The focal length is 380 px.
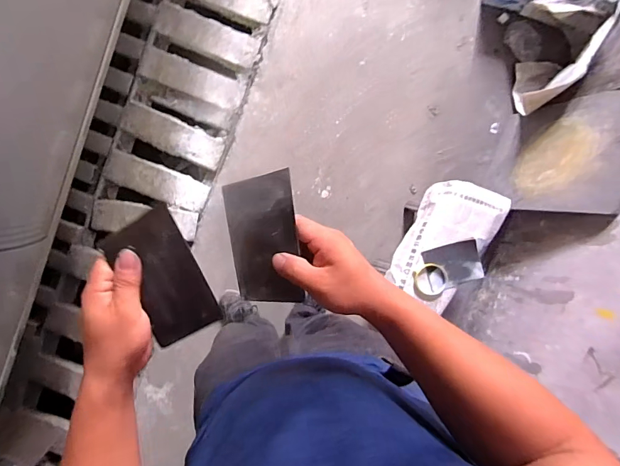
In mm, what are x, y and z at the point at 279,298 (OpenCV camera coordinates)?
(-34, 69, 403)

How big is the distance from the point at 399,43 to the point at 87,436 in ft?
4.597

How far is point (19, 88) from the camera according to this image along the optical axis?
612 mm

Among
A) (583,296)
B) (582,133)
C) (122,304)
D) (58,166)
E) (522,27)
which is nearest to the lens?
(122,304)

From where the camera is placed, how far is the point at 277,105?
4.320ft

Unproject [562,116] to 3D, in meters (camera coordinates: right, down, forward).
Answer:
(0.678, -0.314, 1.146)

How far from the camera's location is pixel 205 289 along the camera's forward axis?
38.4 cm

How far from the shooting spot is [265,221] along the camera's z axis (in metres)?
0.375

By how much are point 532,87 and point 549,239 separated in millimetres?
529

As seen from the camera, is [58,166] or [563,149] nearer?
[58,166]

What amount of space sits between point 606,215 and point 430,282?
15.88 inches

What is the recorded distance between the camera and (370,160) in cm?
134.9

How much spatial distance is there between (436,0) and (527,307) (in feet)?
3.335

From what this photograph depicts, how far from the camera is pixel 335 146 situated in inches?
52.61

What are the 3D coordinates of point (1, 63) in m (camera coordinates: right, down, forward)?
(-0.492, -0.269, 0.567)

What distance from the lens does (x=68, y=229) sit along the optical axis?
1.271 m

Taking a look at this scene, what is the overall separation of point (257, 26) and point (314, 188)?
60.3 cm

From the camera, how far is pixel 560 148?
1.115m

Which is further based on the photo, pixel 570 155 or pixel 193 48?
pixel 193 48

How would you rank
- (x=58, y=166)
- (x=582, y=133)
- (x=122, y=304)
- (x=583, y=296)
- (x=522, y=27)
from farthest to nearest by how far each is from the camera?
(x=522, y=27) → (x=582, y=133) → (x=583, y=296) → (x=58, y=166) → (x=122, y=304)

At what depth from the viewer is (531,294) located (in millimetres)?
1086

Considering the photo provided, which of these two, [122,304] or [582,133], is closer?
[122,304]

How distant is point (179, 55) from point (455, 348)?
134.8cm
